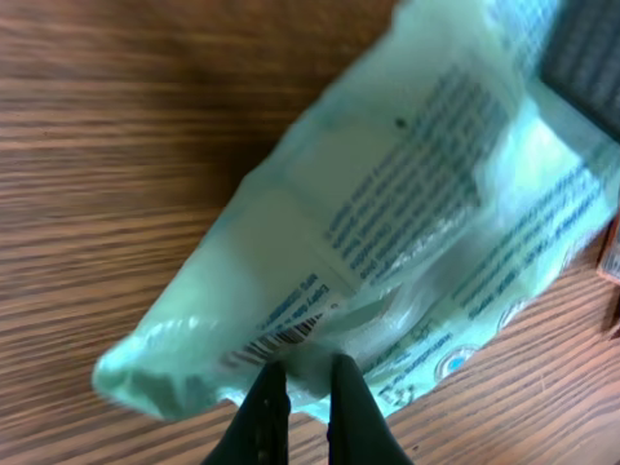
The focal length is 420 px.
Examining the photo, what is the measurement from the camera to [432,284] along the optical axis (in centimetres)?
9.5

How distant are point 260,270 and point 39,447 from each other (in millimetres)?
58

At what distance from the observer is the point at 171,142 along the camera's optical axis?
8.0cm

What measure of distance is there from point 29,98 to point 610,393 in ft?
1.079

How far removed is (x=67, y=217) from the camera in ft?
0.245

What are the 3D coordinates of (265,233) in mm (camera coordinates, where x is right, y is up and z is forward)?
(-9, 0, 86)

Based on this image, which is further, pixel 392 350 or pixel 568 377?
pixel 568 377

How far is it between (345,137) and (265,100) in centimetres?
1.8

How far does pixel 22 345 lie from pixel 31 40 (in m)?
0.053

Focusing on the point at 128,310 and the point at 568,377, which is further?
the point at 568,377

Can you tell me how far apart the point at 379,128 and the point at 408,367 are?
0.061 m

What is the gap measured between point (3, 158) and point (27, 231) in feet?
0.042

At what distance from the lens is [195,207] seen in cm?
8.6

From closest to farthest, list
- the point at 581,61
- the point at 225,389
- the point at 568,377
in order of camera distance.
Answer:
the point at 581,61, the point at 225,389, the point at 568,377

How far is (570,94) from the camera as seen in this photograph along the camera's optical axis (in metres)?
0.071

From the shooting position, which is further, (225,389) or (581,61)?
(225,389)

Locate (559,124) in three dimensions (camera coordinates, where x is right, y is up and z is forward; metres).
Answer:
(0.050, 0.022, 0.083)

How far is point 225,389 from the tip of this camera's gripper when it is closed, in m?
0.018

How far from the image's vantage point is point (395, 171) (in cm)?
8.3

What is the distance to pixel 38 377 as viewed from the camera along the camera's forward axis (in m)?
0.081

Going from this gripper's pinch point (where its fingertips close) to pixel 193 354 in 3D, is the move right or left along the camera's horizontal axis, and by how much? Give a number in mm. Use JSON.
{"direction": "left", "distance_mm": 24}

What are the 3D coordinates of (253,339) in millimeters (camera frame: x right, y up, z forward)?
(-12, -23, 90)

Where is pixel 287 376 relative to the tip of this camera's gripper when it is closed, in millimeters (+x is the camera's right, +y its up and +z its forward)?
(-4, 5, -11)

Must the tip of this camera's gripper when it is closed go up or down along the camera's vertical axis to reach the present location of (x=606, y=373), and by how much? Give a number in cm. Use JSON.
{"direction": "down", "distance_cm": 5.0}

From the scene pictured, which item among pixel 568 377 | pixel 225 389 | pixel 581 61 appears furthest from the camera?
pixel 568 377

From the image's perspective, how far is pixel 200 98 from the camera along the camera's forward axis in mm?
80

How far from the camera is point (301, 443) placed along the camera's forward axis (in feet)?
0.211
